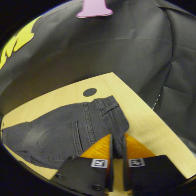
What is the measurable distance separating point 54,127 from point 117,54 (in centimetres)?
41.4

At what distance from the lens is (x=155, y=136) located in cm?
12.5

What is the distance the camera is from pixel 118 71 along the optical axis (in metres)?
0.422

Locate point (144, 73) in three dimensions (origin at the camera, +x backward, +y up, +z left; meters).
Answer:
(-0.425, 0.161, -0.255)

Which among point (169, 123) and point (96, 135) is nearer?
point (96, 135)

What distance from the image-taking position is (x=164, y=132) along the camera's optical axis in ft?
0.404

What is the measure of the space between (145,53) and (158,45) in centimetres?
11.0

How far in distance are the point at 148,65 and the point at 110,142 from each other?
18.77 inches

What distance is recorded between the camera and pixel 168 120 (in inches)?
22.30

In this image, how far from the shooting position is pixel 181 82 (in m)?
0.360

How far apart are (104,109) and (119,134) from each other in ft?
0.263

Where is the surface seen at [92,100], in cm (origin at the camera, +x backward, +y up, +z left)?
(-25.3, -0.8, 1.5)

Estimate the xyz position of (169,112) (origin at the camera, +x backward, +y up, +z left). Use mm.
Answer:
(-530, -131, -572)

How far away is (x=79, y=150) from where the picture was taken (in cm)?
13.2

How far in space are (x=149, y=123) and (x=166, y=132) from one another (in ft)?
0.146

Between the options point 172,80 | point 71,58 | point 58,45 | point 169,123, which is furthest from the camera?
point 169,123

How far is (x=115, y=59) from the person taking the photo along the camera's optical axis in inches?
14.93

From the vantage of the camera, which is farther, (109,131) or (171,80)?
(171,80)

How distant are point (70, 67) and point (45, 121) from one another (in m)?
0.271

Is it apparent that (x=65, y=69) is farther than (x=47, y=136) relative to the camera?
Yes

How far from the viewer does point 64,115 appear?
228mm

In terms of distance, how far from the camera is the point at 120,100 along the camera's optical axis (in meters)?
0.237

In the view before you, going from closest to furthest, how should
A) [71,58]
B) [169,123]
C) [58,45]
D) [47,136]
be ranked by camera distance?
1. [47,136]
2. [58,45]
3. [71,58]
4. [169,123]
